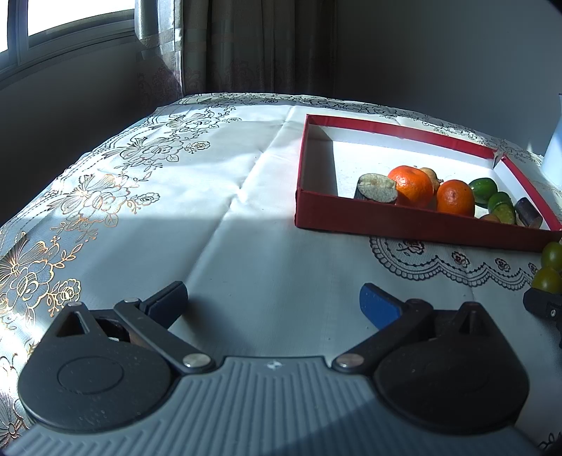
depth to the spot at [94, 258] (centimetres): 17.2
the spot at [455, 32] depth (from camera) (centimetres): 71.7
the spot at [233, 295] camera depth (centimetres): 15.6
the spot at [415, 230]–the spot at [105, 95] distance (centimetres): 78.7
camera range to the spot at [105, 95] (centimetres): 56.0
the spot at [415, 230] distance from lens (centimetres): 18.2
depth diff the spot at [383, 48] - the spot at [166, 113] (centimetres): 47.9
